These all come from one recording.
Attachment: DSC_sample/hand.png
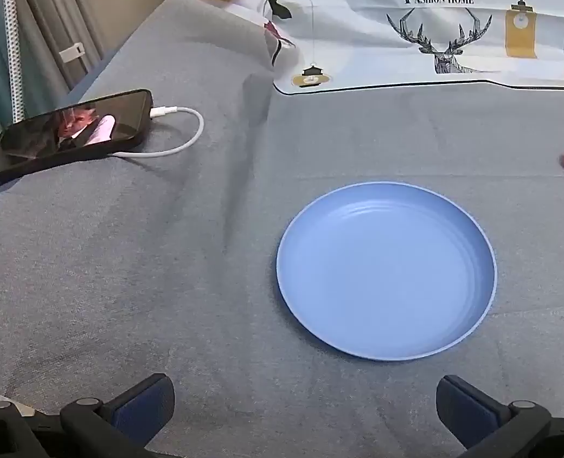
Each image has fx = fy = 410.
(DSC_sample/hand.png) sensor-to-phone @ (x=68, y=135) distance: 0.30m
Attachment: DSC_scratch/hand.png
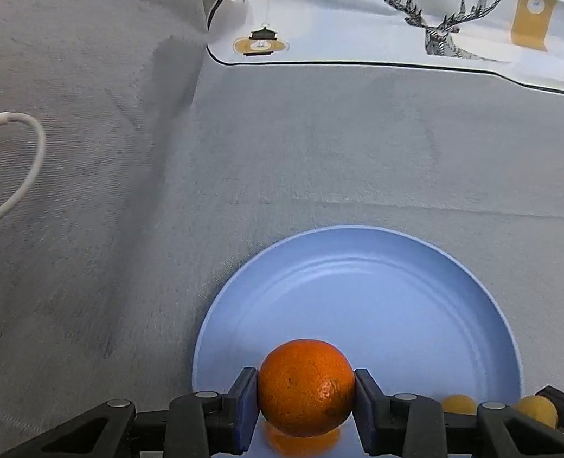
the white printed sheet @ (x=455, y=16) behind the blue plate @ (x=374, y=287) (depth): 0.22m
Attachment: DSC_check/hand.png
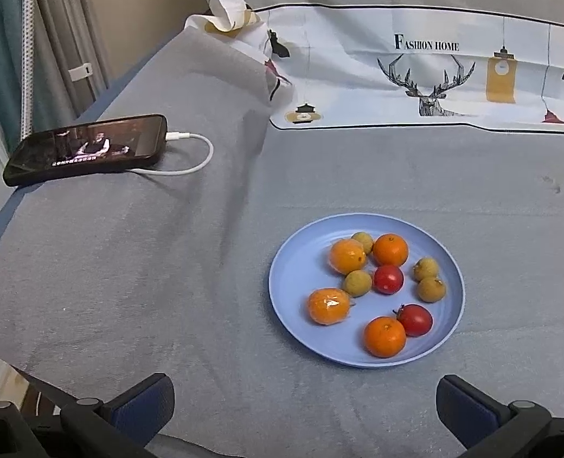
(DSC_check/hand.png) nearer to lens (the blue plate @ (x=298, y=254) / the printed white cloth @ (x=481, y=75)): the blue plate
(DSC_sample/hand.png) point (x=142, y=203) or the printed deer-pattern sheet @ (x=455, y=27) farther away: the printed deer-pattern sheet @ (x=455, y=27)
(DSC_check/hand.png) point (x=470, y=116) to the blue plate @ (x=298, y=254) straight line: 0.46m
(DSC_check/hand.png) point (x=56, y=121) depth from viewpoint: 0.82m
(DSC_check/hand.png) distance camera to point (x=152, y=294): 0.30m
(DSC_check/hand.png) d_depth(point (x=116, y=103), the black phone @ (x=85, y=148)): 0.07m
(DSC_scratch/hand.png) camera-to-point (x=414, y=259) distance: 0.26m
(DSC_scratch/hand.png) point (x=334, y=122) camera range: 0.37m
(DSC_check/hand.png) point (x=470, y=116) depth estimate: 0.66m
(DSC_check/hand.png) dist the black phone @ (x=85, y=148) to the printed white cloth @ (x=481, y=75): 0.69m
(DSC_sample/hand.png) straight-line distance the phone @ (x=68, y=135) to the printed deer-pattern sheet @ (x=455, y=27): 0.63m
